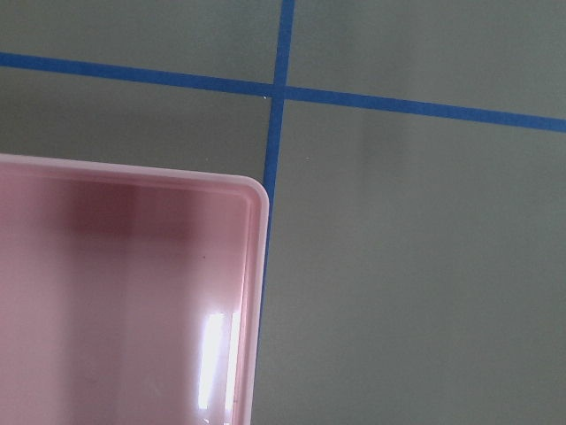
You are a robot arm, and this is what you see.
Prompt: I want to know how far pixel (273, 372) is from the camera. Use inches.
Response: 13.1

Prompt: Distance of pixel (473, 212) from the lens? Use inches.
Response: 13.3

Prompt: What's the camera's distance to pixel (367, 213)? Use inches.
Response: 13.0

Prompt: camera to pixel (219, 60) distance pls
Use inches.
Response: 12.5

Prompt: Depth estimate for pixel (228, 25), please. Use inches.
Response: 12.4

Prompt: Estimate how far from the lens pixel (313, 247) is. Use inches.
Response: 13.0

